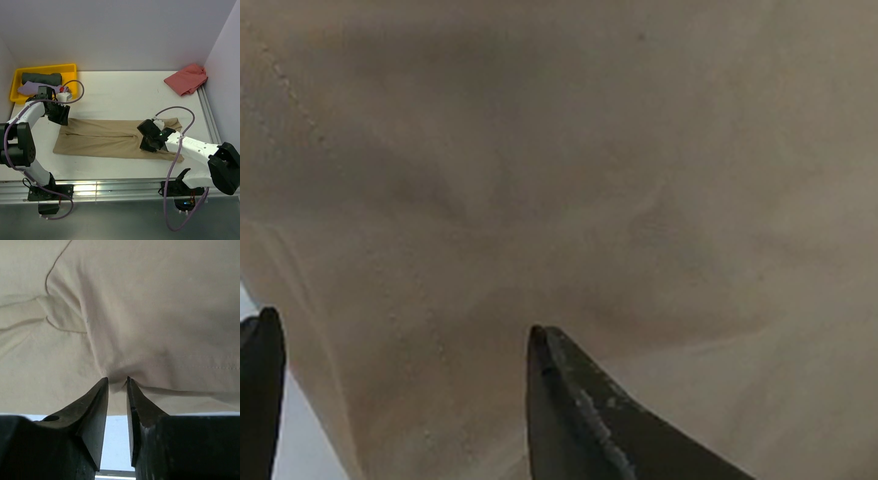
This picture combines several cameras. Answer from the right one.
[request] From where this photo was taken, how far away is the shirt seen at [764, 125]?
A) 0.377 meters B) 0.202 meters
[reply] B
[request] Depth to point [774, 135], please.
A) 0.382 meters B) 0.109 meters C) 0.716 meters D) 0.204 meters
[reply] D
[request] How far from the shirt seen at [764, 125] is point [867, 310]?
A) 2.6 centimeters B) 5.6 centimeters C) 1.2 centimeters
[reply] B
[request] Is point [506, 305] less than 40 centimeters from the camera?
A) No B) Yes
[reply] B
